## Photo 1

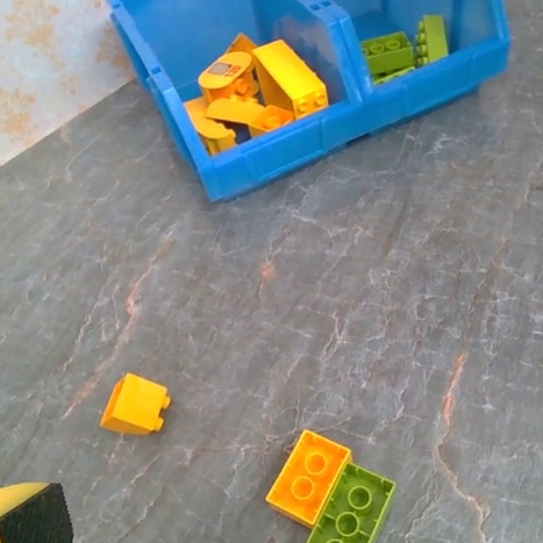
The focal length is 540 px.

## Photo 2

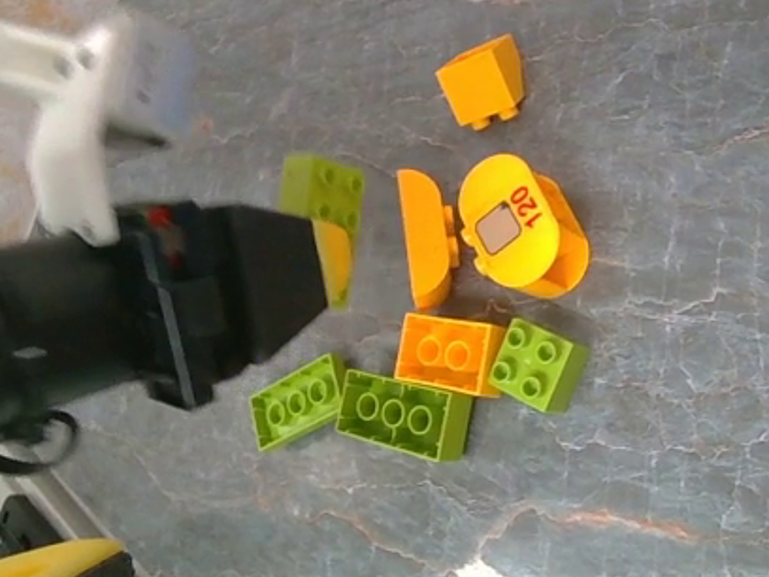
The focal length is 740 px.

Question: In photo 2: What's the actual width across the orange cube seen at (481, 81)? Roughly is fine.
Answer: 4 cm

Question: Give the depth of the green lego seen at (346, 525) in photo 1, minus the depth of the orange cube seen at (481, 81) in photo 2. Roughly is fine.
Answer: -5 cm

